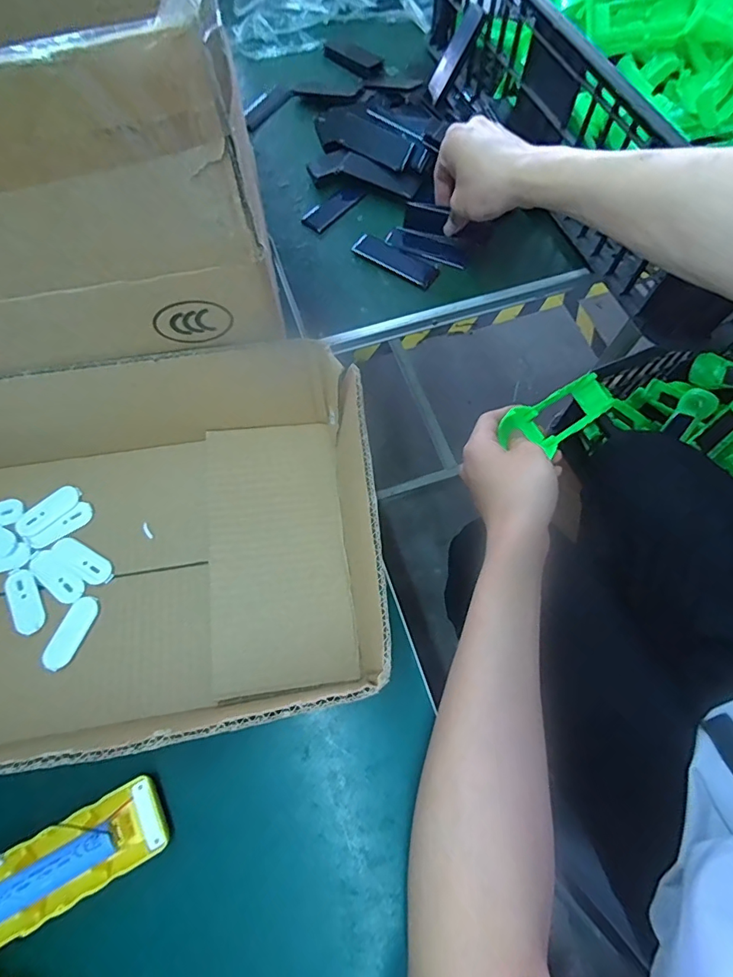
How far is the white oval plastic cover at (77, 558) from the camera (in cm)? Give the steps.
Edges: (53, 544), (110, 580)
Actual size ≈ 4.8 cm
Apparent size = sqrt((110 - 53)^2 + (580 - 544)^2) = 67 px
Focal length ≈ 470 px
Distance from the camera = focal length * actual size / apparent size = 470 * 4.8 / 67 = 33.7 cm
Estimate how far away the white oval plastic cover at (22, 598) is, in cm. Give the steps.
Edges: (15, 570), (33, 634)
Actual size ≈ 4.7 cm
Apparent size = sqrt((33 - 15)^2 + (634 - 570)^2) = 66 px
Distance from the camera = focal length * actual size / apparent size = 470 * 4.7 / 66 = 33.5 cm
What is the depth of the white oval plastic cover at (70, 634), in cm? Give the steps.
Edges: (93, 597), (48, 671)
Actual size ≈ 6.0 cm
Apparent size = sqrt((93 - 48)^2 + (671 - 597)^2) = 87 px
Distance from the camera = focal length * actual size / apparent size = 470 * 6.0 / 87 = 32.4 cm
